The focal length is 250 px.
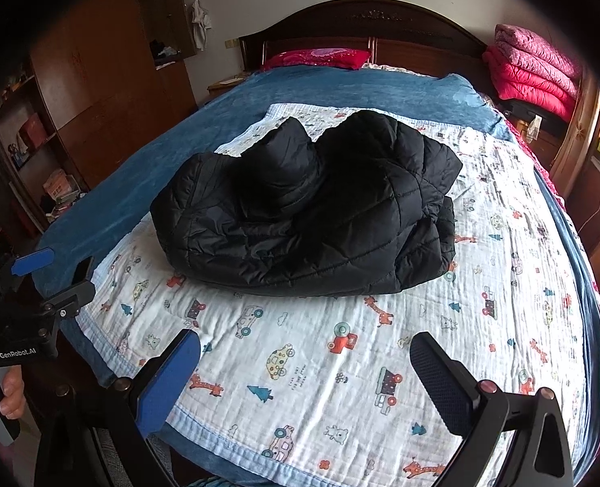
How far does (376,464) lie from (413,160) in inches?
14.36

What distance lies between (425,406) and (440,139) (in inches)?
29.10

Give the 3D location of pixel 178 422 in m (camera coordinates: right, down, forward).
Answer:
(-0.158, 0.227, 0.229)

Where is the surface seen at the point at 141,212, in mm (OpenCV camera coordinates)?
(-418, -88, 557)

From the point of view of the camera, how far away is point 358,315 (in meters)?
0.315

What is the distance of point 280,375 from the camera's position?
26.9cm

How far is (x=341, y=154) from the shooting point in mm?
337

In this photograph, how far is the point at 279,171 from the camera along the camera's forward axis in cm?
31.3

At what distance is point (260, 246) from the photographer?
33.0cm

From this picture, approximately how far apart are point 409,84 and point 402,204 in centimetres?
128.5

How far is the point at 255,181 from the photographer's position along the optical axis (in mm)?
333

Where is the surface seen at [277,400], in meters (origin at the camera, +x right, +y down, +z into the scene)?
(-0.027, 0.181, 0.246)

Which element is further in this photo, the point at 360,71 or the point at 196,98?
the point at 196,98

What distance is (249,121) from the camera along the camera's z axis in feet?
2.857

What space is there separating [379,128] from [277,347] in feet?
1.026

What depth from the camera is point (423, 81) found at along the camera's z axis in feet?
3.652

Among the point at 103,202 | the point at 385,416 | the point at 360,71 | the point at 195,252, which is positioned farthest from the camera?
the point at 360,71

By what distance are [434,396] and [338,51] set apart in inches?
70.78

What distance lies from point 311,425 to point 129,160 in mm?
1150

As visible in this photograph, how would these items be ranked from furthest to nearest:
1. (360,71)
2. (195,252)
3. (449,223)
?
1. (360,71)
2. (449,223)
3. (195,252)

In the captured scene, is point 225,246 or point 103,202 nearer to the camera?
point 225,246

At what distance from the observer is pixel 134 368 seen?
28.1 centimetres

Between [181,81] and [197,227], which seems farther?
[181,81]
